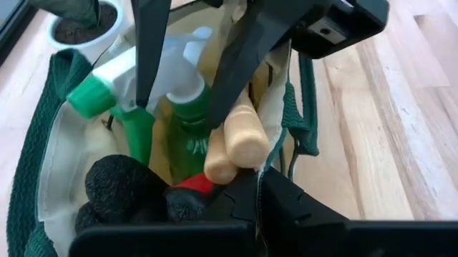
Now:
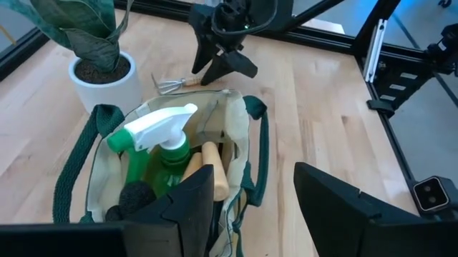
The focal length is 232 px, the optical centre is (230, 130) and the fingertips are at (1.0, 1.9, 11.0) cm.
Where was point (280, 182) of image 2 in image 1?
[342, 120]
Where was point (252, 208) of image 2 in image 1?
[306, 159]
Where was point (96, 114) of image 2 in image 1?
[53, 68]
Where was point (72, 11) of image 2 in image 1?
out of view
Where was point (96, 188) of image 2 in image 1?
[62, 180]
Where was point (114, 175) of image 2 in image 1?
[97, 155]
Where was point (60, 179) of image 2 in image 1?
[17, 177]
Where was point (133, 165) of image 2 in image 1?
[130, 135]
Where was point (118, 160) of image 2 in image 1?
[105, 132]
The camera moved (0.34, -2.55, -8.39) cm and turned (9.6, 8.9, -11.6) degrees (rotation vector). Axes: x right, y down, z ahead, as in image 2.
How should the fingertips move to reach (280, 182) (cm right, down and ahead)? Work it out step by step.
In image 1: (342, 120)
Lens distortion: small
Corrected for the turn = (342, 120) rotated by (-9.6, -8.9, 11.6) degrees = (298, 177)
Shift in x = 298 - 280 = 18 px
Pixels from centre = 298 - 230 = 68 px
Depth = (focal length * move right - pixels from centre * move ahead) / shift = (232 * 0.34 - 68 * (-8.39)) / 18 = (78.88 - (-570.52)) / 18 = 649.4 / 18 = 36.1 cm
Right of the camera = (x - centre x) * depth / focal length = (280 - 230) * 36.1 / 232 = 7.8 cm
Down from the camera = (y - centre y) * depth / focal length = (182 - 130) * 36.1 / 232 = 8.1 cm
From the fingertips = (right, down, depth) - fingertips = (7.8, 8.1, 36.1) - (1.0, 1.9, 11.0) = (6.8, 6.2, 25.1) cm
Would the fingertips close on that exact spot? no
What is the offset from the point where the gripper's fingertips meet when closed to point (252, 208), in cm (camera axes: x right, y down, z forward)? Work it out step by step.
In image 1: (306, 159)
Lens distortion: small
Corrected for the turn = (306, 159) rotated by (-9.6, -8.9, 11.6) degrees = (259, 209)
Shift in x = 259 - 252 = 7 px, too small to triangulate
Estimated depth ~ 32.6 cm
Right of the camera = (x - centre x) * depth / focal length = (252 - 230) * 32.6 / 232 = 3.1 cm
Down from the camera = (y - centre y) * depth / focal length = (208 - 130) * 32.6 / 232 = 11.0 cm
From the fingertips = (right, down, depth) - fingertips = (3.1, 11.0, 32.6) - (1.0, 1.9, 11.0) = (2.1, 9.1, 21.6) cm
Would the fingertips close on that exact spot? no
